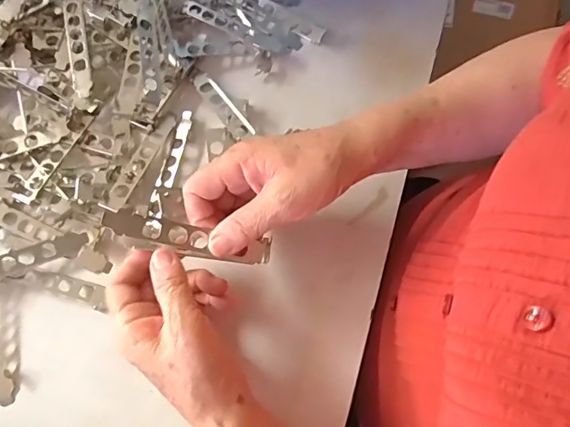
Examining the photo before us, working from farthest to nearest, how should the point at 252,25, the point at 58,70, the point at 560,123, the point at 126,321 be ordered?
the point at 252,25, the point at 58,70, the point at 126,321, the point at 560,123

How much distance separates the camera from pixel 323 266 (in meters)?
0.41

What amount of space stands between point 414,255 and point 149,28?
1.100ft

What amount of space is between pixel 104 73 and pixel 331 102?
234mm

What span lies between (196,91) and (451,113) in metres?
0.24

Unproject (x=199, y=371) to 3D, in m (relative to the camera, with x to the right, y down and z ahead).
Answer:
(-0.057, 0.104, 0.296)

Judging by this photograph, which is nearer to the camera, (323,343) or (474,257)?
(474,257)

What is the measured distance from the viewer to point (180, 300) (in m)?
0.31

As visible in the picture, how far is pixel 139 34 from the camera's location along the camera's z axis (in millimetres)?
446

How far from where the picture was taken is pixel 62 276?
38.5cm

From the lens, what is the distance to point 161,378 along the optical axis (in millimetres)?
302

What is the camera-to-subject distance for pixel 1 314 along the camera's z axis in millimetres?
374

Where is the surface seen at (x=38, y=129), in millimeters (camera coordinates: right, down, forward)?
(-234, -80, 412)

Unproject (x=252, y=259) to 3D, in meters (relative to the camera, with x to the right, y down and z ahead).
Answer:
(-0.026, 0.035, 0.346)

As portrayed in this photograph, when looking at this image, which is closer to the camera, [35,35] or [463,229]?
[463,229]

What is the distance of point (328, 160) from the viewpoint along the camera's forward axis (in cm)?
31.7

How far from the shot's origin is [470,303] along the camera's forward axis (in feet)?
0.85

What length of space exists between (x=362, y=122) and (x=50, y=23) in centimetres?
34.3

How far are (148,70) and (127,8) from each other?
7.1 centimetres

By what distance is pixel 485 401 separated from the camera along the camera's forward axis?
218 millimetres

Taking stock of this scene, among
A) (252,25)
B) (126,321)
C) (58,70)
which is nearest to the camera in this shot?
(126,321)

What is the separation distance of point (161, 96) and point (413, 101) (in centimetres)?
23.6
